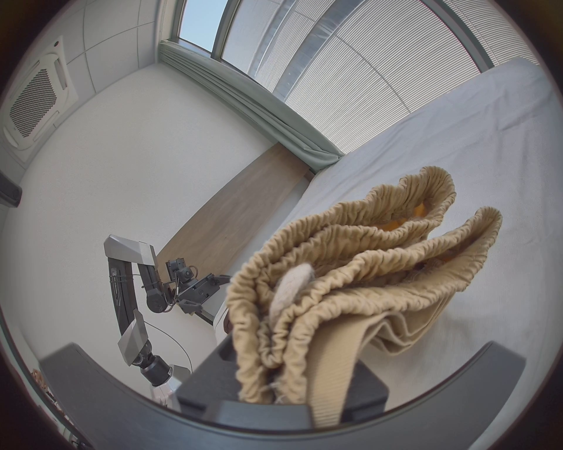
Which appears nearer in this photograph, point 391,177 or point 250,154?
point 391,177

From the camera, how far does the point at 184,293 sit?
0.282 metres

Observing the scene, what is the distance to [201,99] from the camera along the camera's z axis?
1117mm

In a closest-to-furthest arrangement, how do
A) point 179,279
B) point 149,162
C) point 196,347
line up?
point 179,279 < point 196,347 < point 149,162

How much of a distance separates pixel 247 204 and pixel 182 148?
0.689 meters

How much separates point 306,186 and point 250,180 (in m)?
0.503

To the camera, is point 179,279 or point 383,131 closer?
point 179,279

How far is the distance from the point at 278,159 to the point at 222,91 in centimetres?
87.4

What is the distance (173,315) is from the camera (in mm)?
692

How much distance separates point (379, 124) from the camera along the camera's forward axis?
0.836 m

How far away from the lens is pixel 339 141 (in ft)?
3.584

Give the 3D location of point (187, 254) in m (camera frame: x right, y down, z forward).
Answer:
(-0.567, 0.175, 0.829)

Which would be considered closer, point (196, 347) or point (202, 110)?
point (196, 347)

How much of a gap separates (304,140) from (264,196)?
0.579 m

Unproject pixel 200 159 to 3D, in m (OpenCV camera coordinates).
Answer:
(-0.608, -0.506, 1.019)

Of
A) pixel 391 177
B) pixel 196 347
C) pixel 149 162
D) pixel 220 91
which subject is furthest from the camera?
pixel 220 91

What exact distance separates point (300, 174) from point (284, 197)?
300 millimetres

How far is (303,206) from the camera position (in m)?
0.929

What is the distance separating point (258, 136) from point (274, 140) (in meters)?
0.159

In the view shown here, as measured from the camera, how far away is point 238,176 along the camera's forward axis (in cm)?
108.4

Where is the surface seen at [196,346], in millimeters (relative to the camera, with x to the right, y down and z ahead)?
(-498, 716, 683)

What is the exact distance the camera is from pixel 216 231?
3.062 ft

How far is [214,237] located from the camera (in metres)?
0.919
